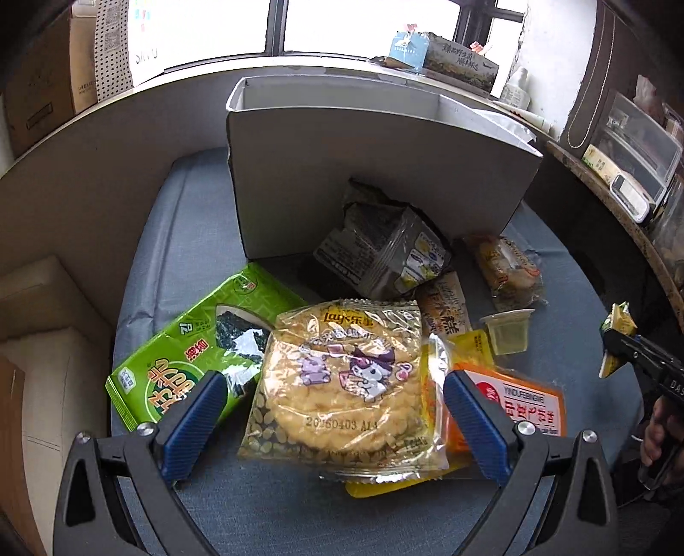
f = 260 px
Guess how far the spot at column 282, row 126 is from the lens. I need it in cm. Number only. 12.6
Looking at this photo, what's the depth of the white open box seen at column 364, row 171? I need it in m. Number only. 0.166
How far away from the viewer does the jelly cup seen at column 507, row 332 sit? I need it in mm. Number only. 168
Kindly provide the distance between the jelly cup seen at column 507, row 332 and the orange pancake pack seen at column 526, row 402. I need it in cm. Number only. 5.7
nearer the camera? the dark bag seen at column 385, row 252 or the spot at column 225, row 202 dark bag seen at column 385, row 252
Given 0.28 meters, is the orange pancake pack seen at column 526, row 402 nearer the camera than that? yep
